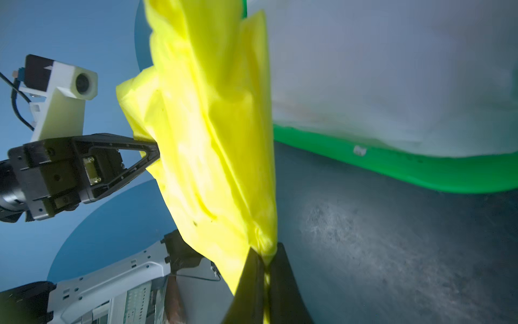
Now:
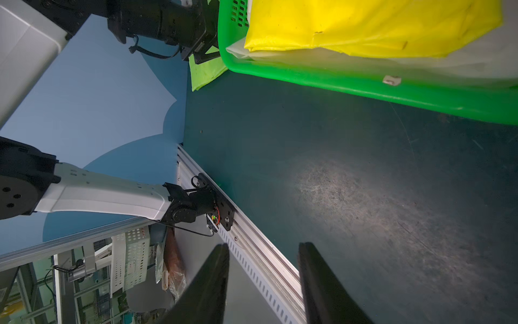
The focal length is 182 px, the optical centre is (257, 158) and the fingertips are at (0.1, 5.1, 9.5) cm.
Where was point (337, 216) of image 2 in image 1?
[335, 256]
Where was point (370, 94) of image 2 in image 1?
[345, 160]
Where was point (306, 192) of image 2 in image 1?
[306, 233]
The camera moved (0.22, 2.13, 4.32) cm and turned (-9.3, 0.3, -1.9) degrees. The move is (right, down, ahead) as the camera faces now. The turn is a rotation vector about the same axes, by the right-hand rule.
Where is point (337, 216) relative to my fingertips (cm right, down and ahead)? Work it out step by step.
In image 1: (335, 256)
Lens distortion: small, but non-square pixels can throw off triangulation
Estimated depth ~ 26.4 cm
Right of the camera ~ 11.6 cm
Down from the camera ~ 7.9 cm
Offset = (right, down, depth) - fingertips = (11.6, 7.9, 26.4) - (0.1, 5.1, 9.5) = (11.5, 2.8, 16.9) cm
Between the fingers? no
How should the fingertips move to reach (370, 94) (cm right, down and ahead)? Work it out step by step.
In image 1: (345, 160)
Lens distortion: small, but non-square pixels can throw off triangulation
Estimated depth ~ 14.1 cm
Right of the camera ~ 8.7 cm
Down from the camera ~ -4.6 cm
Offset = (right, down, depth) - fingertips = (8.7, -4.6, 14.1) - (0.1, 5.1, 9.5) = (8.6, -9.7, 4.6) cm
Between the fingers? no
